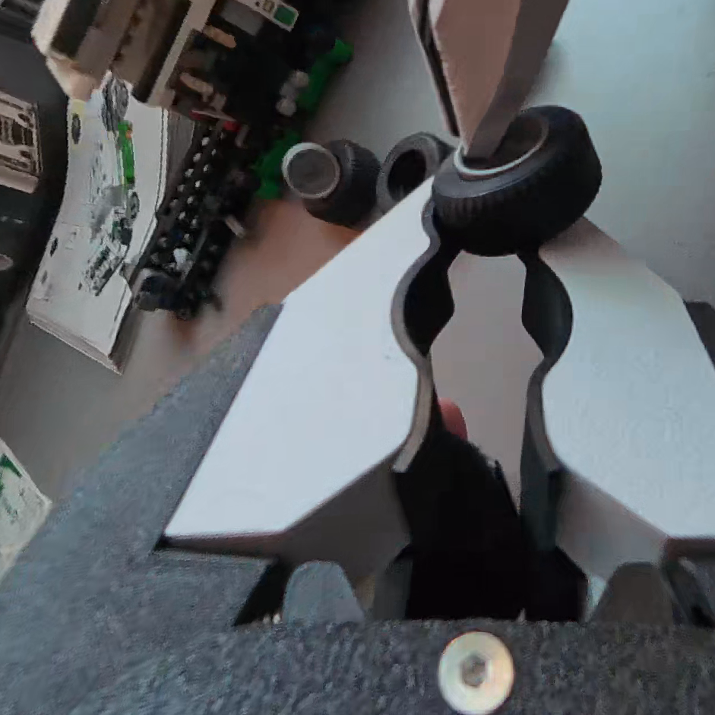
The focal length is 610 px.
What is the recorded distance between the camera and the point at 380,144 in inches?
8.50

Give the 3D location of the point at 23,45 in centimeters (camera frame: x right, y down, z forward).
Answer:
(-22.5, -22.4, 45.1)

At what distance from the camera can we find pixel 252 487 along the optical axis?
0.076m

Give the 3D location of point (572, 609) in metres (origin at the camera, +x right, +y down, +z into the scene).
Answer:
(0.046, 0.050, 0.130)

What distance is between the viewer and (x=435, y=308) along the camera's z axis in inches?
4.14

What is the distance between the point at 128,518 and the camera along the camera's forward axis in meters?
0.076

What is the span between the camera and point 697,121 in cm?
12.4

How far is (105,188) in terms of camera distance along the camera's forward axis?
41.1cm

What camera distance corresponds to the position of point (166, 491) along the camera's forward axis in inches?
3.06

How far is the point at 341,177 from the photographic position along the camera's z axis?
20.7 centimetres

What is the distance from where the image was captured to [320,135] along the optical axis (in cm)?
24.9
